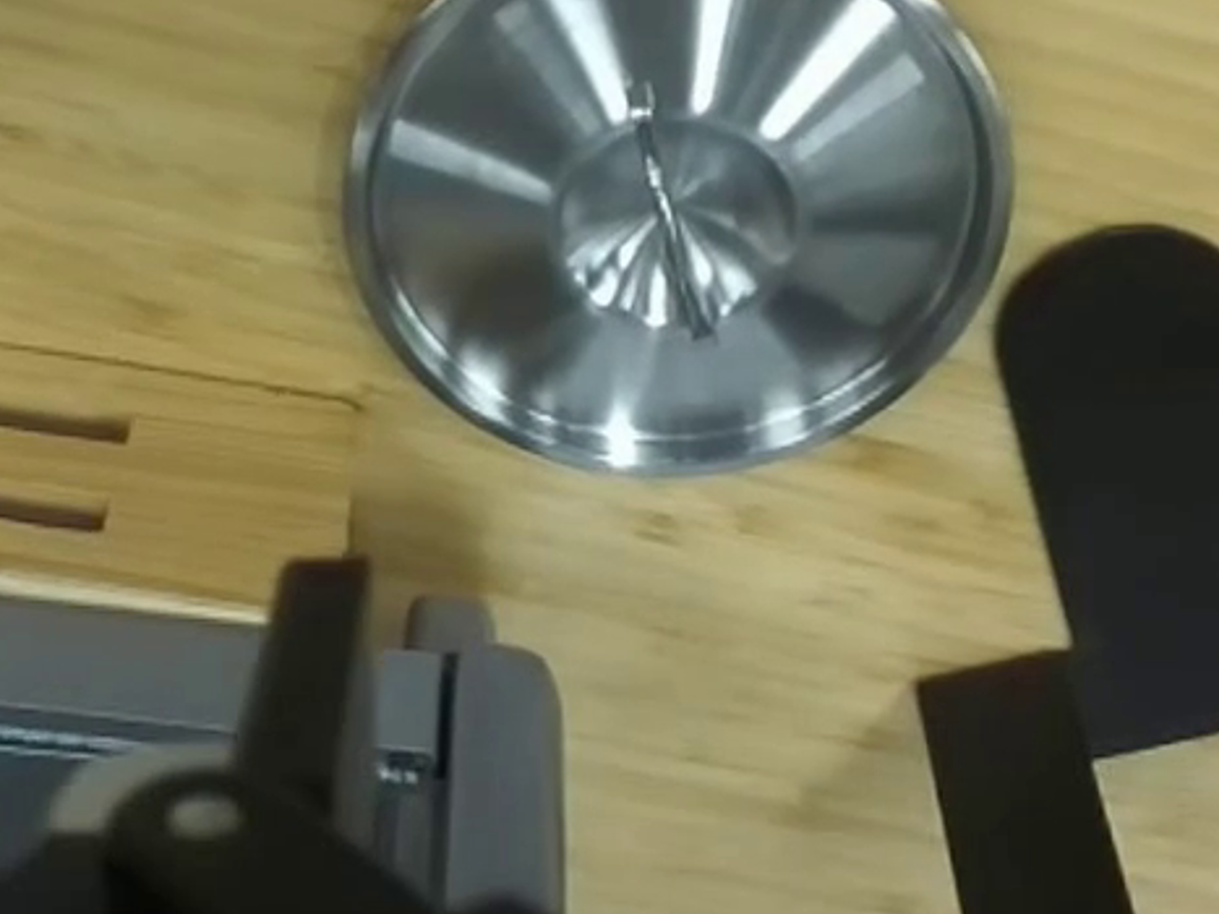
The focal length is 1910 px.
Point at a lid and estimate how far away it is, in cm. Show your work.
Location: (685, 176)
Edge pixels: (348, 189), (1008, 189)
Span in the image = 1008 - 348 = 660 px
Real span ≈ 12.0 cm
Distance = focal length · real span / span in the image = 1910 · 12.0 / 660 = 34.7 cm
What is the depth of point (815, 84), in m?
0.337
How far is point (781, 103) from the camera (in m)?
0.339
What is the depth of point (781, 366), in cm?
37.2
